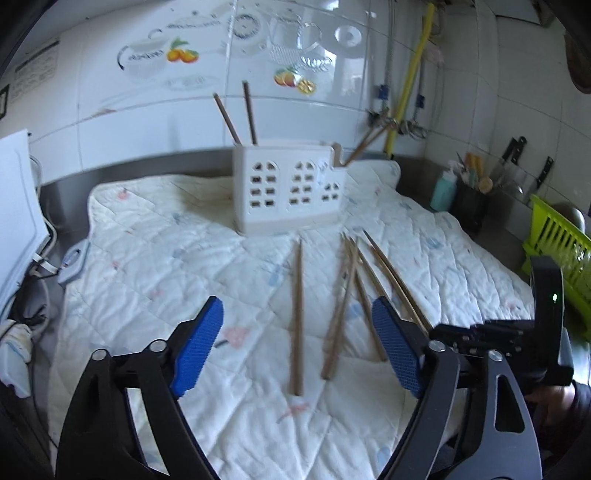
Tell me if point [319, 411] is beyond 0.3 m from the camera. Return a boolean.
false
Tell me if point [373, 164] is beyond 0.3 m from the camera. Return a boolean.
true
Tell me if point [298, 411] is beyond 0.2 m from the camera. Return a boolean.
false
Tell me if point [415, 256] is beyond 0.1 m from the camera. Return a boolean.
true
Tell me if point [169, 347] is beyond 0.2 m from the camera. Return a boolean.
false
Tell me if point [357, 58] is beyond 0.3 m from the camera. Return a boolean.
true
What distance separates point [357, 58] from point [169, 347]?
My estimate is 0.625 m.
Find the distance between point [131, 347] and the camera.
0.160 m, roughly.
